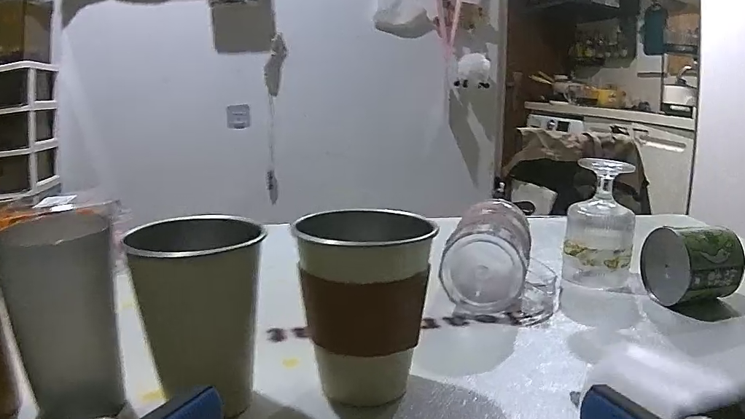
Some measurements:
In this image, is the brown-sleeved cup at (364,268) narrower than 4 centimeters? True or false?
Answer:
false
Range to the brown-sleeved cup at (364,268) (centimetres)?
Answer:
28.1 centimeters
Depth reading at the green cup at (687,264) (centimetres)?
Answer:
44.2 centimeters
